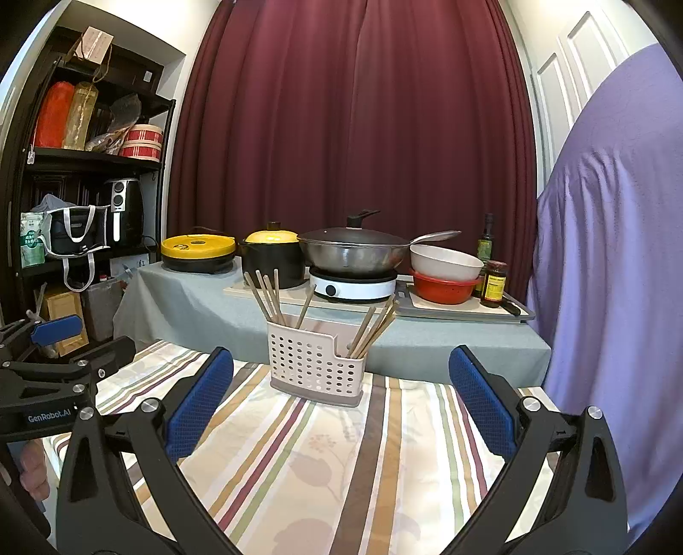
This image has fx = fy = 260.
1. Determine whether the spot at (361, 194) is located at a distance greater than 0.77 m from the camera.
Yes
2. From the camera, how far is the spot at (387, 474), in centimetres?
Estimated at 29.3 cm.
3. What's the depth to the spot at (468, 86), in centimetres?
Roughly 86.1 cm from the viewpoint.
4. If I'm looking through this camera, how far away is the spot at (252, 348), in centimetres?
Somewhere near 65.6 cm.
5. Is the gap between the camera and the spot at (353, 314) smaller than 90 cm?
Yes
